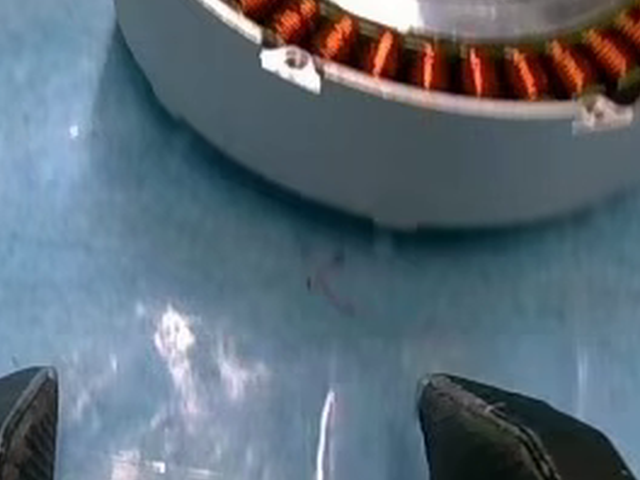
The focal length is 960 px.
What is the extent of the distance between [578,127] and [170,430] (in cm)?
5.9

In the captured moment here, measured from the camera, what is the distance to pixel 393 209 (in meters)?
0.125

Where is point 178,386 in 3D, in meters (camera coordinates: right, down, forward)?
(-0.018, 0.019, 0.119)

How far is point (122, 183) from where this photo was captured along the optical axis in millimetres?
134

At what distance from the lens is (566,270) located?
0.139 m

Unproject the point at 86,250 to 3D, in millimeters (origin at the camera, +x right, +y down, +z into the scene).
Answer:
(-32, 2, 128)

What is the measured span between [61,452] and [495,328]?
5.9 cm

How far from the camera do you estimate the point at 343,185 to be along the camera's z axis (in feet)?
0.403

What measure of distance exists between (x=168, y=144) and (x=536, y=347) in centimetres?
5.7

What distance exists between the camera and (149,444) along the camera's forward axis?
0.114 meters

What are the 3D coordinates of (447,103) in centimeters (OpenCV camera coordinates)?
(1.3, -1.5, 11.1)

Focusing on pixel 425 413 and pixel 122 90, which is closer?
pixel 425 413

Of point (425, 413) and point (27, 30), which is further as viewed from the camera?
point (27, 30)

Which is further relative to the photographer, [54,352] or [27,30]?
[27,30]

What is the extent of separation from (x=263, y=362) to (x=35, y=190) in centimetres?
4.1

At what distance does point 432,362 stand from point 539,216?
0.90 inches

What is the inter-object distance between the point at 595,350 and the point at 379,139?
0.140 feet

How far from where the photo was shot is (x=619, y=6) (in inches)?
5.08

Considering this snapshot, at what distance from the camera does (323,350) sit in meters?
0.126

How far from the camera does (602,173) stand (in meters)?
0.126

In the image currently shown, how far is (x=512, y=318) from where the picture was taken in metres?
0.134
